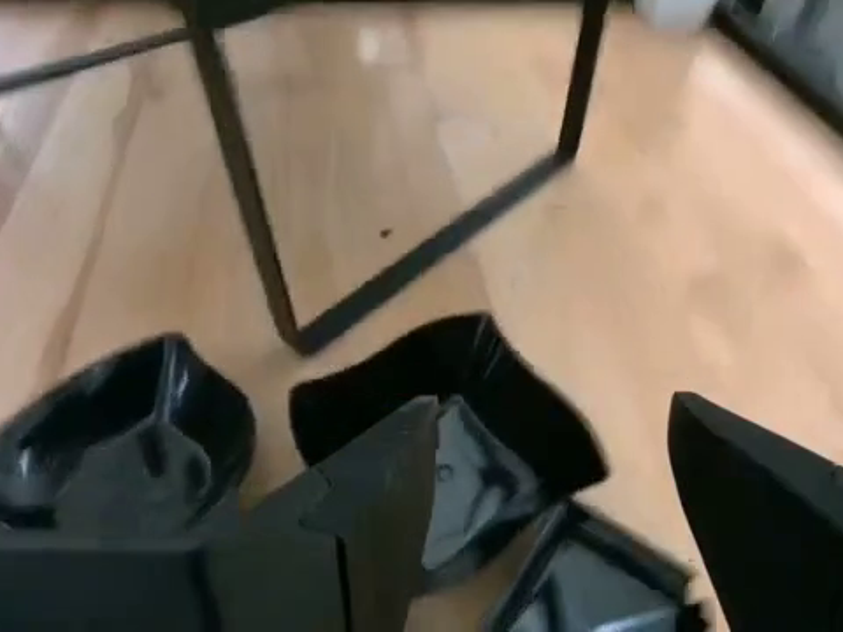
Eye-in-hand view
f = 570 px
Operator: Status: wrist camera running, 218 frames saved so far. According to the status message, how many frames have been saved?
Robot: 218 frames
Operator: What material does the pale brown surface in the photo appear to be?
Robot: Wood, or a wood-look finish
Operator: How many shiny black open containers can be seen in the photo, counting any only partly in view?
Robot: Three shiny black containers can be seen.
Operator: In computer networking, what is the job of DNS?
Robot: DNS translates domain names into IP addresses.
Operator: Is the pointing axis of your fingers within 2.9 cm of the spot at pixel (455,430)?
Robot: no
Operator: By how much should the gripper move forward to bring its tips level with the spot at pixel (455,430)? I need it in cm. Leave out the unit.
Robot: 8.8
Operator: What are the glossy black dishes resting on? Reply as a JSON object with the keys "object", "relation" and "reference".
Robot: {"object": "glossy black dishes", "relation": "on", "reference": "light-brown surface"}
